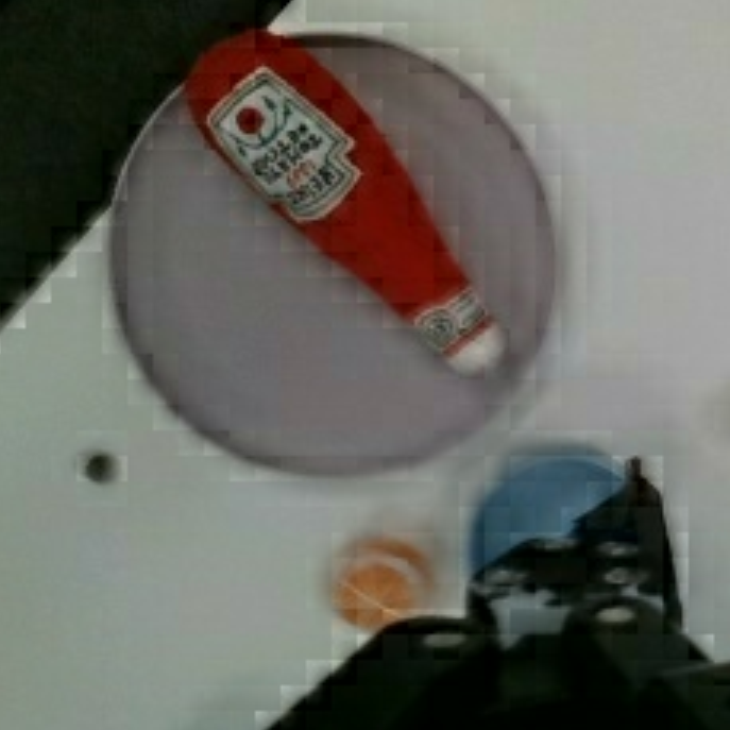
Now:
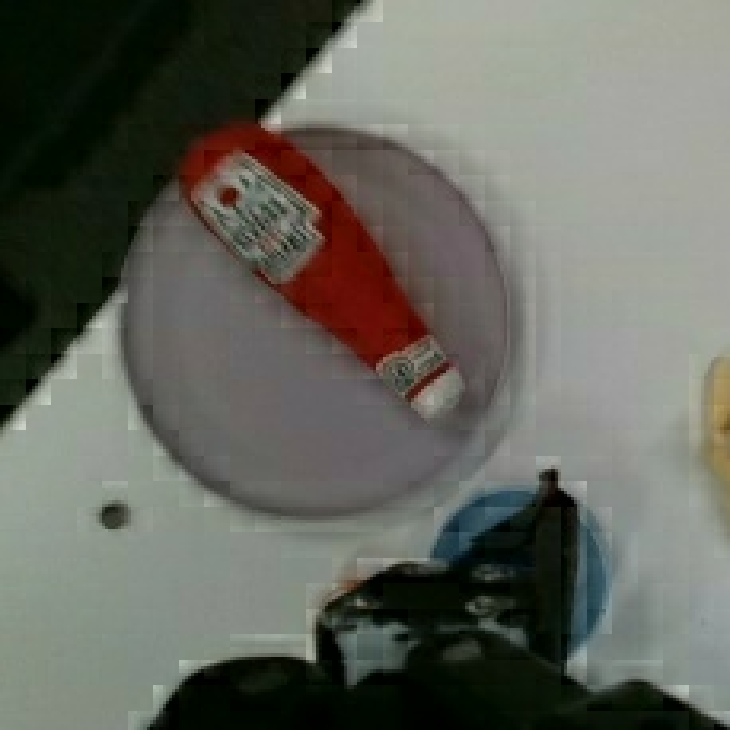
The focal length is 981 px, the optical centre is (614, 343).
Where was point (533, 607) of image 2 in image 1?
on the gripper
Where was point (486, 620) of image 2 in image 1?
on the gripper
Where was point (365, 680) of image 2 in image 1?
on the gripper
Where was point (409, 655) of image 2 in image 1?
on the gripper
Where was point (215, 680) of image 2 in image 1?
on the gripper
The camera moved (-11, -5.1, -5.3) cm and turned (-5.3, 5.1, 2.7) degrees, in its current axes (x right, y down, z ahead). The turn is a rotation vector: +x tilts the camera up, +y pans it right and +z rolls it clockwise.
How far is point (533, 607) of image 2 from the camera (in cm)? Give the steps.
In image 1: it moves with the camera, so can't triangulate
Depth ≈ 11.4 cm
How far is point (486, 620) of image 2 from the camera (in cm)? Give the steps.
In image 1: it moves with the camera, so can't triangulate
Depth ≈ 10.8 cm
